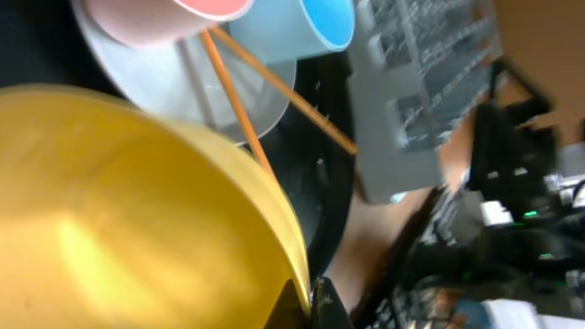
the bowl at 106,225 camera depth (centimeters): 13
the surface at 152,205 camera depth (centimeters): 13
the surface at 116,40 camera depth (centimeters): 23
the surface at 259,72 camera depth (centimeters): 30
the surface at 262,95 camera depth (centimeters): 32
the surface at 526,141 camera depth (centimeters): 28
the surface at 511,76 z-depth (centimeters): 35
